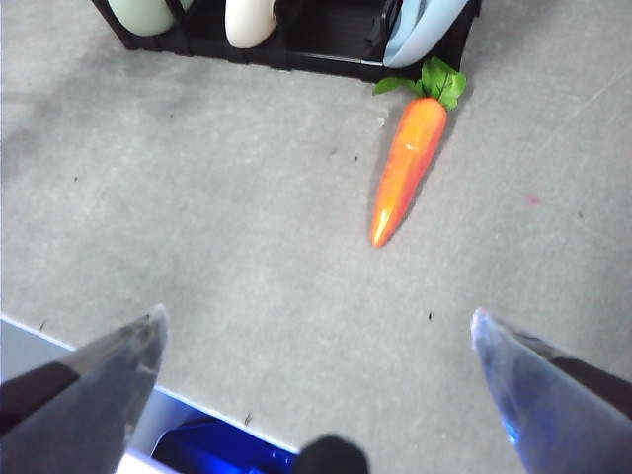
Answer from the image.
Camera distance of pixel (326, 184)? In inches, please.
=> 16.4 in.
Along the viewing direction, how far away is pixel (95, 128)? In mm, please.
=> 499 mm.
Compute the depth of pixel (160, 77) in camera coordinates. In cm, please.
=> 51.4 cm.
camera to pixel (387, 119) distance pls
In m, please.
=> 0.434 m.
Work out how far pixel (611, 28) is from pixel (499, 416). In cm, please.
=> 38.0 cm.
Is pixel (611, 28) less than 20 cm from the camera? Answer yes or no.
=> No.
